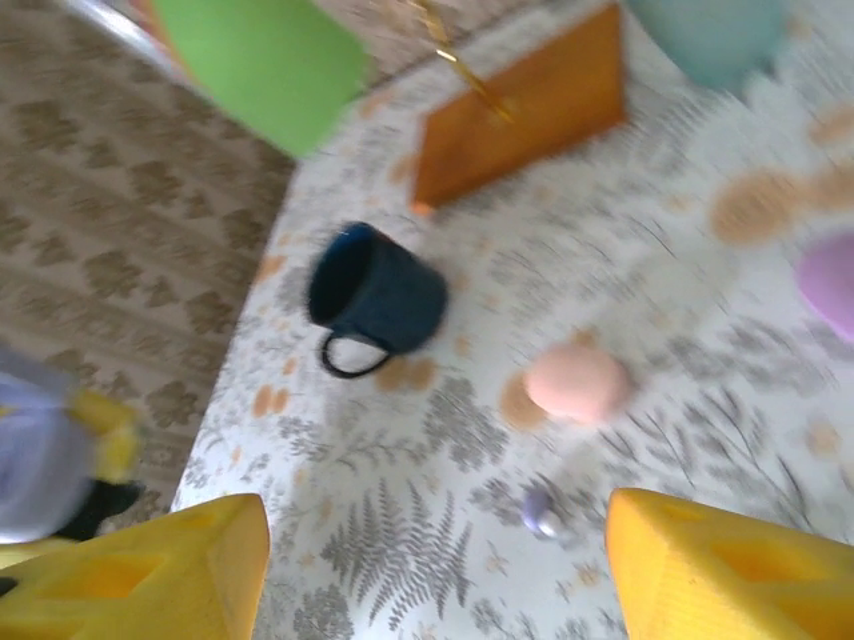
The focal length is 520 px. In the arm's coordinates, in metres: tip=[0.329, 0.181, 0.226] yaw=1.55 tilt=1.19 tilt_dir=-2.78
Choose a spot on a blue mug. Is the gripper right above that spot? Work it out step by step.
Blue mug: pixel (375, 294)
Spot straight below the gripper: (769, 601)
Offset right in the image ≈ -0.167 m
Offset up in the image ≈ 0.207 m
Image right, in the arm's axes = (cos(yaw), sin(yaw)) = (cos(1.55), sin(1.55)) = (0.021, 1.000)
Image up, in the arm's axes = (-sin(yaw), cos(yaw)) = (-1.000, 0.021)
Move = offset right * image right + offset up * image up = -0.167 * (0.021, 1.000) + 0.207 * (-1.000, 0.021) = (-0.211, -0.163) m
Target = tip + move = (0.329, 0.181) + (-0.211, -0.163) = (0.118, 0.018) m
Distance to move = sqrt((-0.211)^2 + (-0.163)^2) = 0.267 m
Lined up (within 0.02 m)? 0.267 >= 0.02, so no
